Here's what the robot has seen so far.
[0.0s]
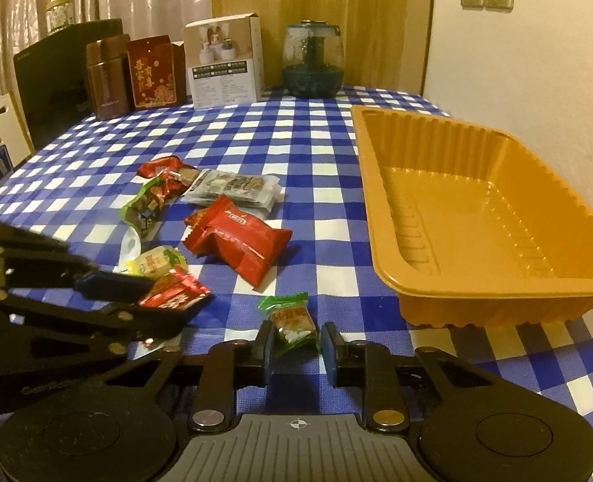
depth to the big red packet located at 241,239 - 203 millimetres
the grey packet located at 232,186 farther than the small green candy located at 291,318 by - 113 millimetres
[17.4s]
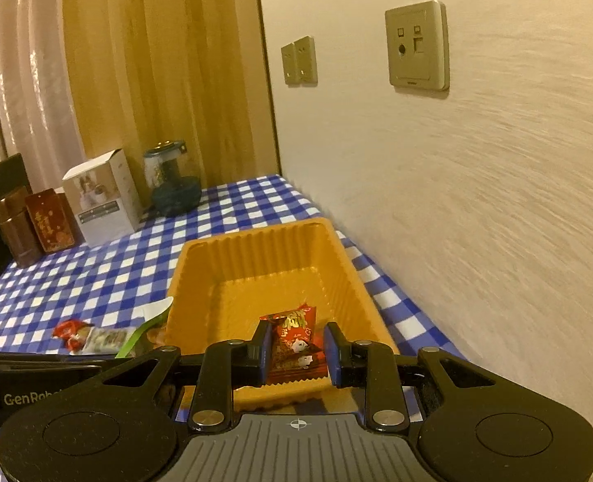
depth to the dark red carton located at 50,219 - 578 millimetres
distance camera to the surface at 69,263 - 566 millimetres
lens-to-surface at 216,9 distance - 588 millimetres
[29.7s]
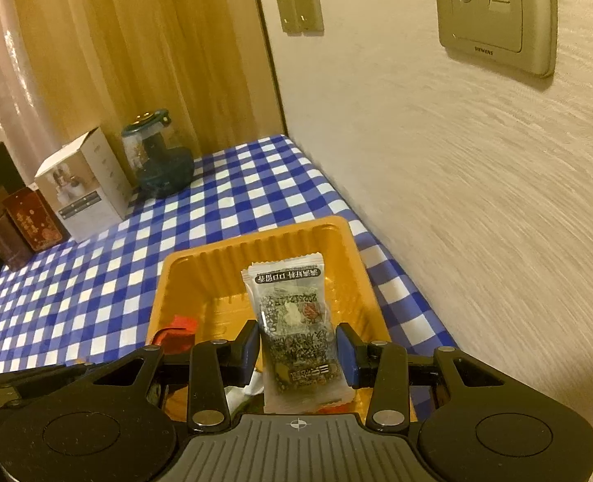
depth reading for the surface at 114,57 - 470 millimetres
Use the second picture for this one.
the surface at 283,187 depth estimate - 743 millimetres
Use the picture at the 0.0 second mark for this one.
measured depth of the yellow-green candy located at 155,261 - 204 millimetres
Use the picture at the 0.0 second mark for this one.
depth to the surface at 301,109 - 525 millimetres
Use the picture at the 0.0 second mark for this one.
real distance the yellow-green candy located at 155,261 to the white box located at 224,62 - 467 millimetres
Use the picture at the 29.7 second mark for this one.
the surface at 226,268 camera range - 346 millimetres
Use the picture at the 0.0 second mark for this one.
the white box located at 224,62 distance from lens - 505 millimetres
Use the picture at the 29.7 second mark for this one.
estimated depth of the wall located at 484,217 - 187 millimetres
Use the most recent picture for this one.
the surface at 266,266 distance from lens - 147 millimetres
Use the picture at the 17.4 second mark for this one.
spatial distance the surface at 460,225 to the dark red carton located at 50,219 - 821 millimetres
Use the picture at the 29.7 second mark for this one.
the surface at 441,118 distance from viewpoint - 196 millimetres
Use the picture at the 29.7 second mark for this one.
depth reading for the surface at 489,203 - 178 millimetres
